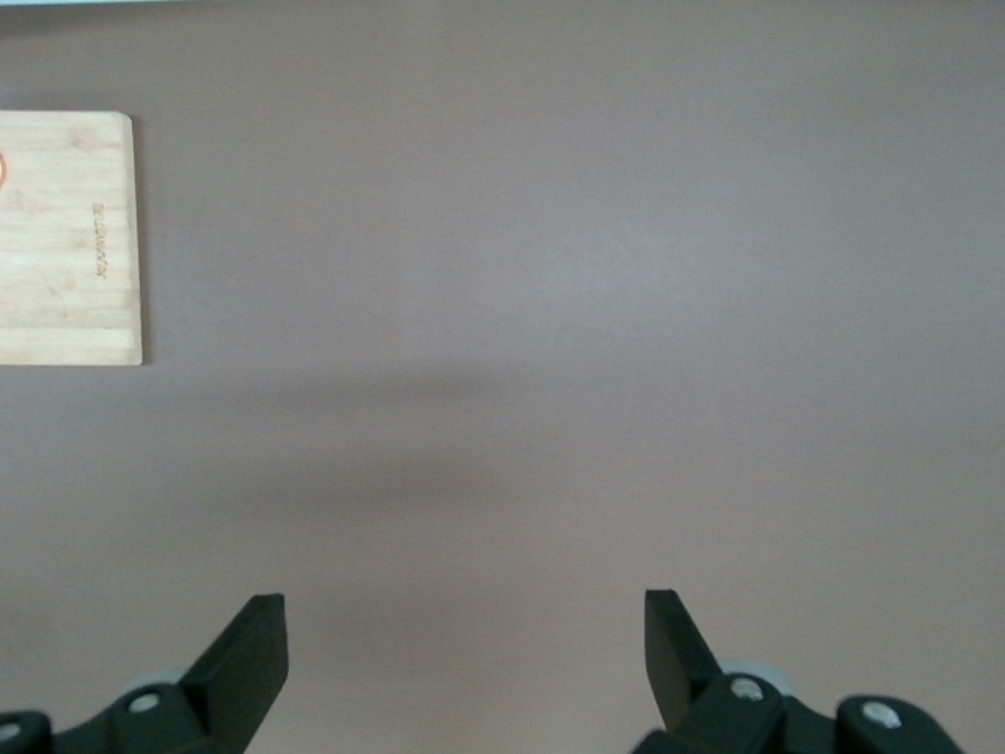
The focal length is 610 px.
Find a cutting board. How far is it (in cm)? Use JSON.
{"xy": [68, 179], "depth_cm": 57.9}
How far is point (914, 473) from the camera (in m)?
0.594
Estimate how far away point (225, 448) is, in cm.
61.0
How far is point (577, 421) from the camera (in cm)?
59.9
